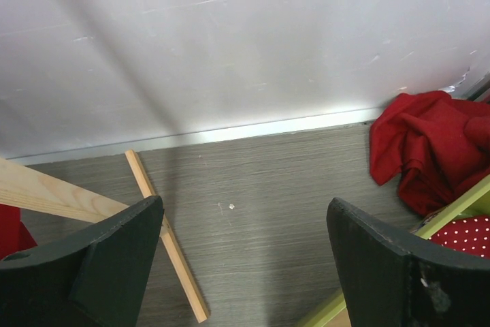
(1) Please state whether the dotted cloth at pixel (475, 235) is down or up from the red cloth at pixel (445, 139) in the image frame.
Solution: down
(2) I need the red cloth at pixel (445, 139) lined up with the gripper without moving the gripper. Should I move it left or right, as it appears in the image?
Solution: left
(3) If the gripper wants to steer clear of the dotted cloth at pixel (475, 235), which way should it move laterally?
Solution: left
